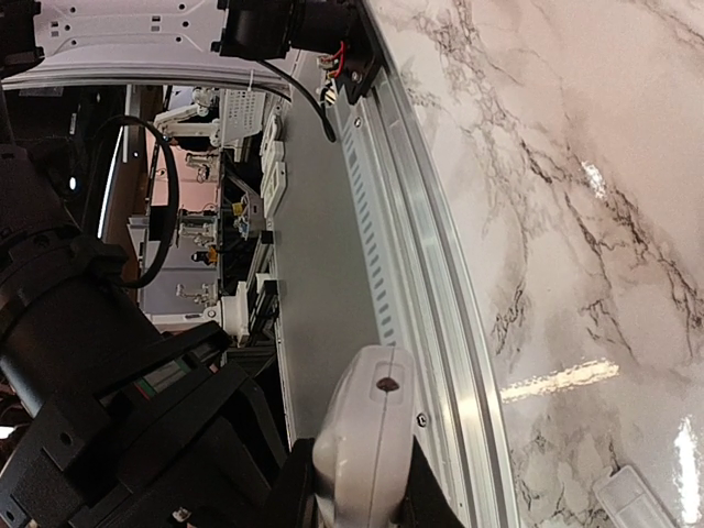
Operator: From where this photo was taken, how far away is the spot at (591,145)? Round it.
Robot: 0.14 m
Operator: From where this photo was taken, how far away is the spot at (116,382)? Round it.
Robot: 0.07 m
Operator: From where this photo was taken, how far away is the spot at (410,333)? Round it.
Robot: 0.28 m
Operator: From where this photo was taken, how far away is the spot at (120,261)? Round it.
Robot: 0.12 m
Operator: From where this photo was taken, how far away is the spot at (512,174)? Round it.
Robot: 0.18 m
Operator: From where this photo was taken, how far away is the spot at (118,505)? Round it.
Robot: 0.07 m
